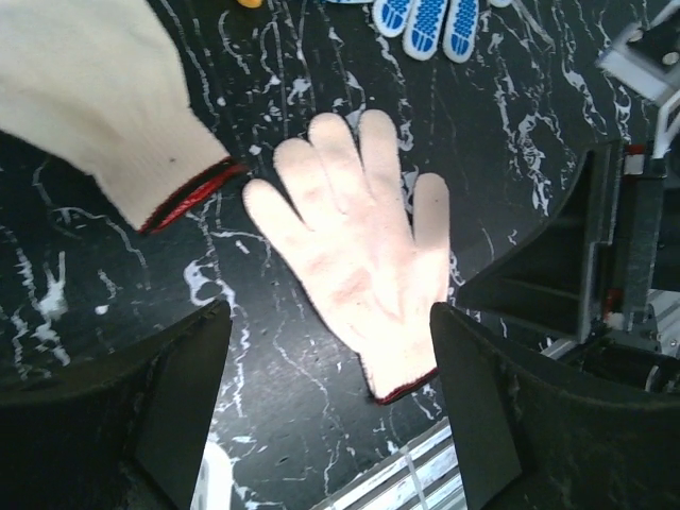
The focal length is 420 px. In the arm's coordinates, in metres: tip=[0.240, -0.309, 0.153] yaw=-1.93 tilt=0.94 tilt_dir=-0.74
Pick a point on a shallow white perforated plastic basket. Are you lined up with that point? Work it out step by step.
Shallow white perforated plastic basket: at (210, 493)
Going straight down, the gripper lands at: (236, 283)
Gap right in the image ≈ -0.031 m
Gap up in the image ≈ -0.092 m
Image right, in the arm's axes = (cos(yaw), sin(yaw)) = (cos(-1.93), sin(-1.93)) = (-0.352, -0.936)
Image up, in the arm's axes = (-sin(yaw), cos(yaw)) = (0.936, -0.352)
Move = gap right × image right + gap up × image up = -0.031 × (-0.352, -0.936) + (-0.092) × (0.936, -0.352) = (-0.075, 0.061) m
Goal = tip + move = (0.240, -0.309) + (-0.075, 0.061) = (0.165, -0.248) m
Length of the move = √((-0.075)² + 0.061²) = 0.097 m
Lined up (within 0.02 m)? 0.097 ≥ 0.02, so no
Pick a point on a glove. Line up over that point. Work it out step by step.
Glove: at (374, 275)
Going straight down, the gripper lands at: (236, 283)
Gap right in the image ≈ 0.099 m
Gap up in the image ≈ 0.004 m
Image right, in the arm's axes = (cos(yaw), sin(yaw)) = (cos(-1.93), sin(-1.93)) = (-0.352, -0.936)
Image up, in the arm's axes = (-sin(yaw), cos(yaw)) = (0.936, -0.352)
Move = gap right × image right + gap up × image up = 0.099 × (-0.352, -0.936) + 0.004 × (0.936, -0.352) = (-0.031, -0.094) m
Goal = tip + move = (0.240, -0.309) + (-0.031, -0.094) = (0.209, -0.403) m
Length of the move = √((-0.031)² + (-0.094)²) = 0.099 m
Lined up to begin with (within 0.02 m)? 0.099 ≥ 0.02, so no
